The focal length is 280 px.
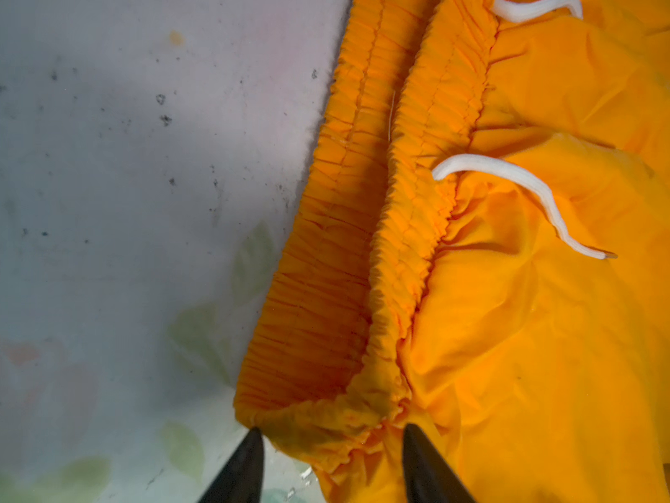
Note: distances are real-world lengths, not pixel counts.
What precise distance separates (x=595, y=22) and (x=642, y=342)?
0.198m

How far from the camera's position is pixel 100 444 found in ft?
0.292

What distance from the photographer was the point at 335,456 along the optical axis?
9.5cm

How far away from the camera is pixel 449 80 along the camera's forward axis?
0.131 meters

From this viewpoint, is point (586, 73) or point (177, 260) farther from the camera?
point (586, 73)

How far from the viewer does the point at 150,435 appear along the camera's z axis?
95 millimetres

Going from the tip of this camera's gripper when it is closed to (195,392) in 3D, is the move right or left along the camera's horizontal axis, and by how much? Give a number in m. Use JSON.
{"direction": "left", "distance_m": 0.050}

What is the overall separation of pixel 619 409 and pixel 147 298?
0.947 ft

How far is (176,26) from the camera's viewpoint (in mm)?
102

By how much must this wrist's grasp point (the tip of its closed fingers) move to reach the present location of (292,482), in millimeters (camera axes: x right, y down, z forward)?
(-17, 36, 25)

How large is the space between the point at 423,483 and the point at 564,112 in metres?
0.185

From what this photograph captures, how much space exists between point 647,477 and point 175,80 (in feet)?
1.126

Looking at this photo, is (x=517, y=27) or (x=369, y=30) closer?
(x=369, y=30)

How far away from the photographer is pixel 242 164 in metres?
0.110

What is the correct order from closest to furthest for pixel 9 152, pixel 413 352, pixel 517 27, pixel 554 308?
pixel 9 152 → pixel 413 352 → pixel 517 27 → pixel 554 308

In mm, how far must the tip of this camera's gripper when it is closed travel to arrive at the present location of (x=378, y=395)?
21

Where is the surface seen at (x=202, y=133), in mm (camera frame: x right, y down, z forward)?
(-48, -39, 105)

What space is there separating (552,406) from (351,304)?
6.22 inches

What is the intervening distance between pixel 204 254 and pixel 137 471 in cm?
7.4

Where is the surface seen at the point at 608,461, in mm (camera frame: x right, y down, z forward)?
(187, 134, 184)

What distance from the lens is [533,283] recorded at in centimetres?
16.3

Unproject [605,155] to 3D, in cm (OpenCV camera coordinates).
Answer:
(14.7, -4.8, 15.9)

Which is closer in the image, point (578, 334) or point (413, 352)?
point (413, 352)

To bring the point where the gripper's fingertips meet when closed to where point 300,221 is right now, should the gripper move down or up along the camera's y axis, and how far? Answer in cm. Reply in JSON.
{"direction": "up", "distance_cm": 6.9}

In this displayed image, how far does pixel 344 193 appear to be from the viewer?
123 mm

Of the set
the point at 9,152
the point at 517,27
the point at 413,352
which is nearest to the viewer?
the point at 9,152

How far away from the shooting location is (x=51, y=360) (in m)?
0.085
